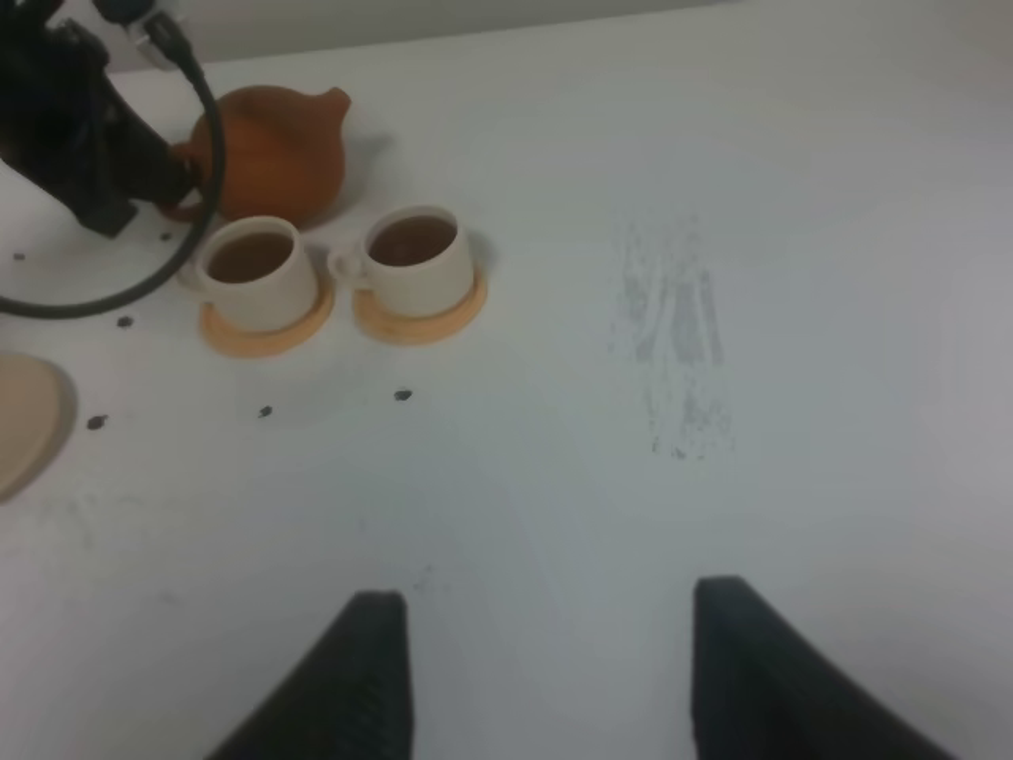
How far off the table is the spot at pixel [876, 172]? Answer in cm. about 0.0 cm
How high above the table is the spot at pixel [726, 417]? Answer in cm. about 0.0 cm
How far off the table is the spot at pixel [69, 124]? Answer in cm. about 12.7 cm
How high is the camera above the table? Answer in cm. about 35.2 cm
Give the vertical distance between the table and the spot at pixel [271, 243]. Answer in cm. about 3.5 cm
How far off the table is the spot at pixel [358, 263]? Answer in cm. about 3.2 cm
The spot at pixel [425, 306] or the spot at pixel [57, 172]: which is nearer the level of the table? the spot at pixel [425, 306]
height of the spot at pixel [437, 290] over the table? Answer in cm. about 2.4 cm
